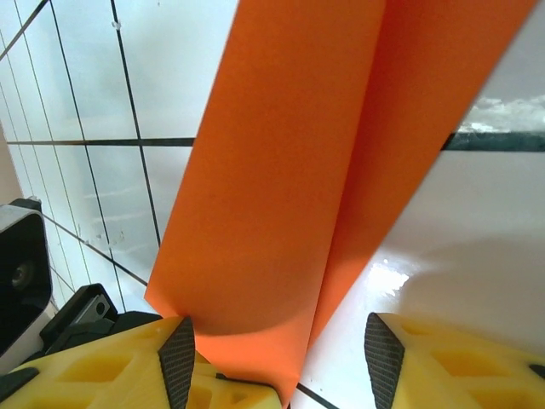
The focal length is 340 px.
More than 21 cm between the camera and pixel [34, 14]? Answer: yes
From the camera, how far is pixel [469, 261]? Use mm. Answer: about 78 mm
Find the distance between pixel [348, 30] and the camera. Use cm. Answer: about 6.3 cm
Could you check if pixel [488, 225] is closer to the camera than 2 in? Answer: no
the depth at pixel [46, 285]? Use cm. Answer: about 12.9 cm
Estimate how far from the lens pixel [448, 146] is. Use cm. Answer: about 7.5 cm
